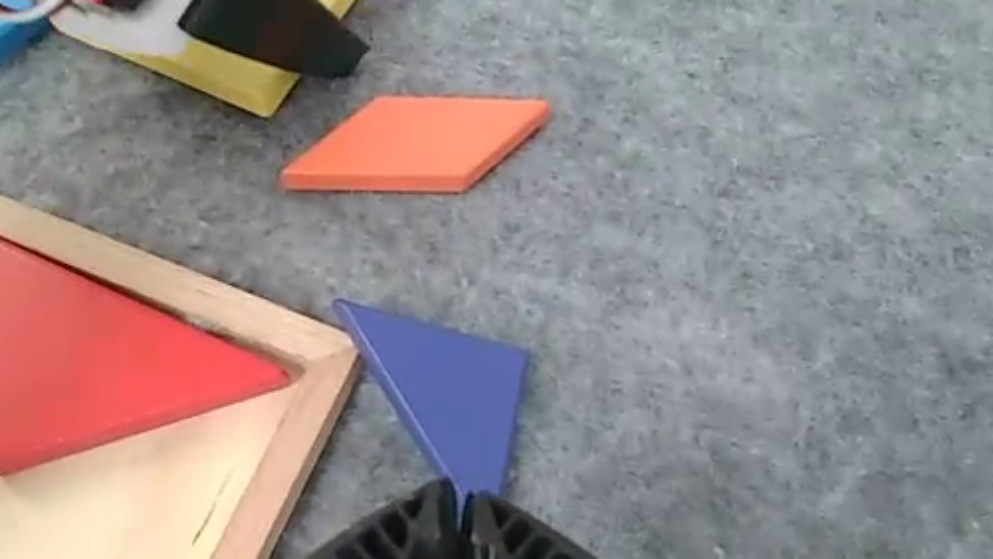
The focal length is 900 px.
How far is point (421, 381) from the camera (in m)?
0.215
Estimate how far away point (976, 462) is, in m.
0.226
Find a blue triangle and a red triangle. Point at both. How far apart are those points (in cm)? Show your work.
Blue triangle: at (450, 381), depth ≈ 21.6 cm
Red triangle: at (76, 369), depth ≈ 21.2 cm
Difference across the image ≈ 8.7 cm
Depth difference = 21.6 - 21.2 = 0.4 cm
Straight-line distance = √(difference across the image² + depth difference²) = √(8.7² + 0.4²) = 8.7 cm
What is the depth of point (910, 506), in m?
0.221
